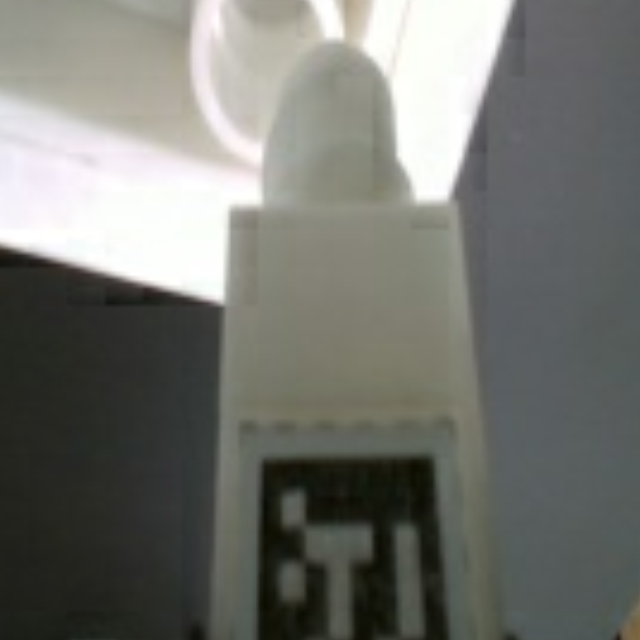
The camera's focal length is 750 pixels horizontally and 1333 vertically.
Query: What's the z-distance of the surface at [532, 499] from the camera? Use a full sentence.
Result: The depth of the surface at [532, 499] is 282 mm.
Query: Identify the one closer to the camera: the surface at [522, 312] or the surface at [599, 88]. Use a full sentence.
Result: In the comparison between the surface at [522, 312] and the surface at [599, 88], the closer to the camera is the surface at [599, 88].
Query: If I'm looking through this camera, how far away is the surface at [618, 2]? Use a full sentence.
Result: The depth of the surface at [618, 2] is 190 mm.
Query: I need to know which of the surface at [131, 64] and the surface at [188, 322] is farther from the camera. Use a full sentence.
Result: Between the surface at [188, 322] and the surface at [131, 64], the one that lies farther from the camera is the surface at [188, 322].
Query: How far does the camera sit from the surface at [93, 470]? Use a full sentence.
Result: The camera depth at the surface at [93, 470] is 263 mm.
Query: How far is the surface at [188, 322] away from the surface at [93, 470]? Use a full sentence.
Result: The real-world distance between the surface at [188, 322] and the surface at [93, 470] is approximately 57 mm.
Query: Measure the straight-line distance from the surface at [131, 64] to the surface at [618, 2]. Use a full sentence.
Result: The surface at [618, 2] lies at a distance from the surface at [131, 64] of about 120 mm.
